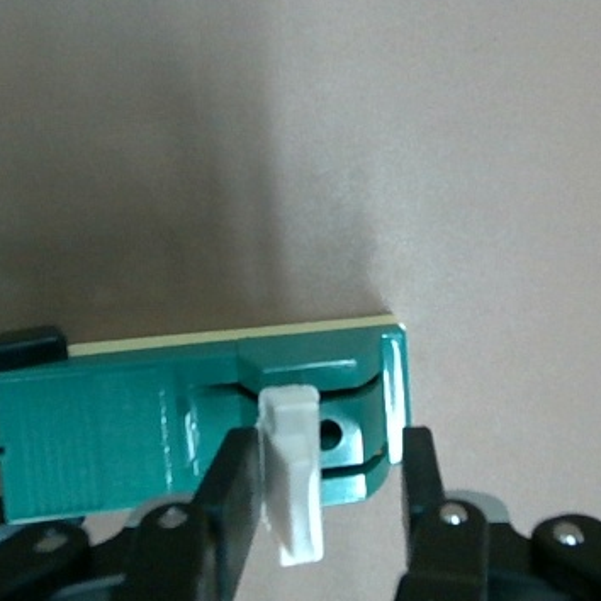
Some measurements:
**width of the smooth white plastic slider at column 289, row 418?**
15 mm

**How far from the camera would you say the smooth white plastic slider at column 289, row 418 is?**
159 mm

